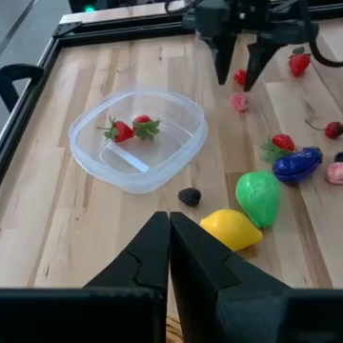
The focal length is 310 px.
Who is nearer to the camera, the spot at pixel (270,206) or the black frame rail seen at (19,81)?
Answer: the spot at pixel (270,206)
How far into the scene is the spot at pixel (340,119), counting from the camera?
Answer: about 47.8 centimetres
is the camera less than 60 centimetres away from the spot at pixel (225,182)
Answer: yes
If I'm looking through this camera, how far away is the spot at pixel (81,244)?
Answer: about 36.6 centimetres
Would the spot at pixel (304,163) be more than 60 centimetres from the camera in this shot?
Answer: no
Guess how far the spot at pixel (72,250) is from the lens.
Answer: about 36.1 centimetres
